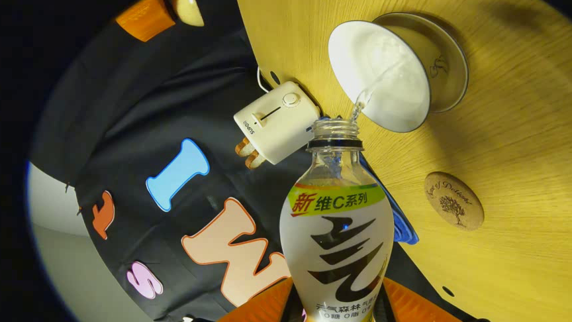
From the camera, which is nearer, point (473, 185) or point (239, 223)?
point (473, 185)

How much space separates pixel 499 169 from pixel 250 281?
0.767 meters

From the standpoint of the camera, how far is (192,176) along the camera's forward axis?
745mm

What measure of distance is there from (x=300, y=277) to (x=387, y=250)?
0.153 ft

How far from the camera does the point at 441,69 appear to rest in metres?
0.085

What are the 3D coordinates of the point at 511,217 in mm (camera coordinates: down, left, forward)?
(49, -200, 102)

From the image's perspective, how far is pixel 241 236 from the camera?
67.4cm

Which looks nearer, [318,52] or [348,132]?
[348,132]

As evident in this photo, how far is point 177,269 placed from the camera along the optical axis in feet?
2.266

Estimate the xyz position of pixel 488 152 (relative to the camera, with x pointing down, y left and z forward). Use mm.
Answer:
(-16, -152, 108)

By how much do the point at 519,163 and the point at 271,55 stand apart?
547mm

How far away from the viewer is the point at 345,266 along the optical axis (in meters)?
0.078

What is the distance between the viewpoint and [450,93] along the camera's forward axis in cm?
9.7

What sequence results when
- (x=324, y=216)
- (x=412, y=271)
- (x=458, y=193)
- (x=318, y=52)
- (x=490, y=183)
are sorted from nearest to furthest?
1. (x=324, y=216)
2. (x=490, y=183)
3. (x=458, y=193)
4. (x=318, y=52)
5. (x=412, y=271)

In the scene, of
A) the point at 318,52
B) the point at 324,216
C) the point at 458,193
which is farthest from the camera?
the point at 318,52

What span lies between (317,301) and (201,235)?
734mm

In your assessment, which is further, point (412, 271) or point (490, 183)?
point (412, 271)

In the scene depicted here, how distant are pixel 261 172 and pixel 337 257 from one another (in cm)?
66.2

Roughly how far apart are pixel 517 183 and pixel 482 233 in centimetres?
12.1

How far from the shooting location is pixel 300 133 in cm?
45.7

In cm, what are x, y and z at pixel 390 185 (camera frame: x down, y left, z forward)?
(5.0, -19.3, 35.8)

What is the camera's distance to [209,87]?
0.724 m

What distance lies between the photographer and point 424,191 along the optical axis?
0.252 m
